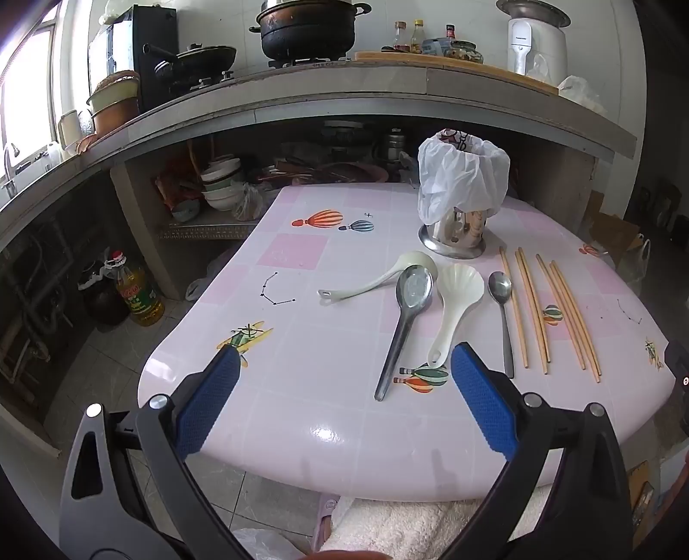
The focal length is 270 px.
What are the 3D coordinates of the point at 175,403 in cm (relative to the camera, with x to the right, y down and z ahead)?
(-5.5, 4.1, 6.4)

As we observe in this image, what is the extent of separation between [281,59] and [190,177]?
0.651 metres

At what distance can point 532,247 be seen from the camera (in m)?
0.402

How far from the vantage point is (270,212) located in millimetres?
518

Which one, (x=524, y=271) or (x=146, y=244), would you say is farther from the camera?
(x=146, y=244)

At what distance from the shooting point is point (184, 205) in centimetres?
79.7

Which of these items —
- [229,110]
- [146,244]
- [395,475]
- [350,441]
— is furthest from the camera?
[146,244]

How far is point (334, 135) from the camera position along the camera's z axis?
0.833 metres

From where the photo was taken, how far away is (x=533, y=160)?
22.94 inches

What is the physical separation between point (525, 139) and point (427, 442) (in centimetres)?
86.1

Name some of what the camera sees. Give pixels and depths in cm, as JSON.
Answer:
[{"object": "large steel spoon", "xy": [403, 321], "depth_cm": 29.6}, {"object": "white shell-shaped scoop", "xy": [452, 306], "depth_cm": 30.2}, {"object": "small steel spoon", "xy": [504, 310], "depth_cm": 29.5}, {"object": "pink table", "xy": [327, 431], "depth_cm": 19.8}, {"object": "white ladle", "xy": [379, 278], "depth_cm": 34.4}, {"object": "concrete counter", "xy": [345, 95], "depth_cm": 42.0}]

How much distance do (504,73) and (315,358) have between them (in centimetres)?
59.5

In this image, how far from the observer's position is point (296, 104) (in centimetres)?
47.5

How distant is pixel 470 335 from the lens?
0.273m

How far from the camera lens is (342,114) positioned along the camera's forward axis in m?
0.487

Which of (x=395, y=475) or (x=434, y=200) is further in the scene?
(x=434, y=200)

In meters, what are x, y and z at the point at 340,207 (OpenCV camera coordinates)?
(-0.012, -0.134, 0.519)

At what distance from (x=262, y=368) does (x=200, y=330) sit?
0.107 m
